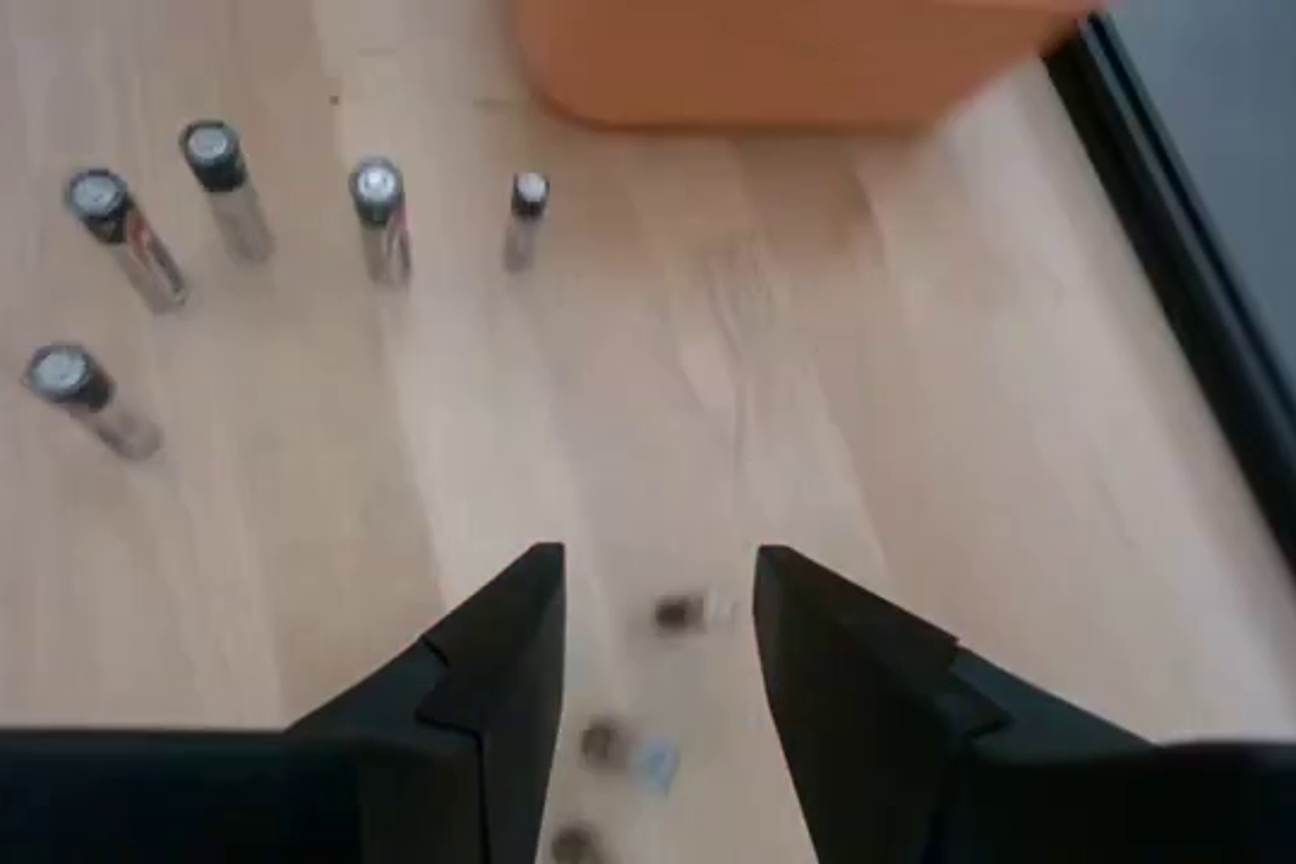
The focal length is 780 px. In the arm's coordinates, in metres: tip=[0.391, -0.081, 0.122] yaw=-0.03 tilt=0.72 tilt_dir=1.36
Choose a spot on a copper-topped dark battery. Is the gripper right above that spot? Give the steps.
Copper-topped dark battery: at (212, 142)
Spot straight below the gripper: (562, 644)
Offset right in the picture ≈ -0.099 m
Offset up in the picture ≈ 0.116 m
Picture right, in the arm's axes = (cos(yaw), sin(yaw)) = (cos(-0.03), sin(-0.03)) = (1.000, -0.030)
Picture up, in the arm's axes = (-sin(yaw), cos(yaw)) = (0.030, 1.000)
Move = offset right * picture right + offset up * picture up = -0.099 * (1.000, -0.030) + 0.116 * (0.030, 1.000) = (-0.096, 0.119) m
New position = tip + move = (0.391, -0.081) + (-0.096, 0.119) = (0.295, 0.038) m
Distance to move = sqrt((-0.096)^2 + 0.119^2) = 0.153 m
Lined up (within 0.02 m)? 0.153 >= 0.02, so no
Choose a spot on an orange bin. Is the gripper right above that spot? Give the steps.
Orange bin: at (858, 63)
Spot straight below the gripper: (562, 644)
Offset right in the picture ≈ 0.086 m
Offset up in the picture ≈ 0.179 m
Picture right, in the arm's axes = (cos(yaw), sin(yaw)) = (cos(-0.03), sin(-0.03)) = (1.000, -0.030)
Picture up, in the arm's axes = (-sin(yaw), cos(yaw)) = (0.030, 1.000)
Move = offset right * picture right + offset up * picture up = 0.086 * (1.000, -0.030) + 0.179 * (0.030, 1.000) = (0.091, 0.176) m
New position = tip + move = (0.391, -0.081) + (0.091, 0.176) = (0.482, 0.095) m
Distance to move = sqrt(0.091^2 + 0.176^2) = 0.198 m
Lined up (within 0.02 m)? 0.198 >= 0.02, so no
